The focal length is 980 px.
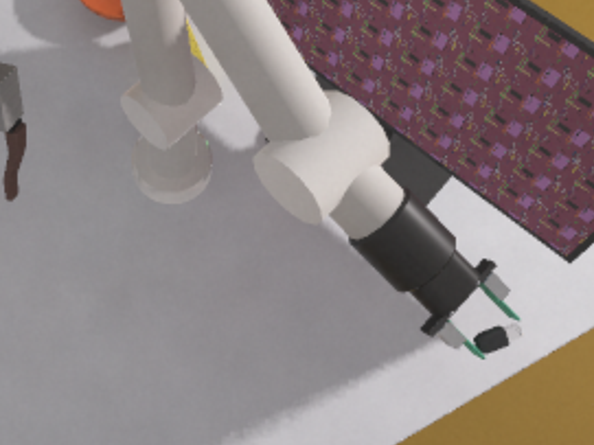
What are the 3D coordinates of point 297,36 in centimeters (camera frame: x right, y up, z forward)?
(0.1, 22.7, 119.0)

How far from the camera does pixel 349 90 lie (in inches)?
47.54

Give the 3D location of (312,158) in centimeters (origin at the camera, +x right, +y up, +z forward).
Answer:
(1.2, 5.1, 80.1)

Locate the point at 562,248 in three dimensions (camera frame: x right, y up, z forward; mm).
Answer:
(294, -27, 1163)

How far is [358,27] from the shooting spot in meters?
1.087

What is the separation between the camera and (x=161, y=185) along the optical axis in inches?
47.86

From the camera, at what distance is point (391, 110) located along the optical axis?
1178mm

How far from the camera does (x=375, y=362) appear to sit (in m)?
1.206

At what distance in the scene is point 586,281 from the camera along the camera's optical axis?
4.177 feet

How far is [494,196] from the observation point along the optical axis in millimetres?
1173

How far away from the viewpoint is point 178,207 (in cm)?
124.5

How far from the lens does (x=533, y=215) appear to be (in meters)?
1.149
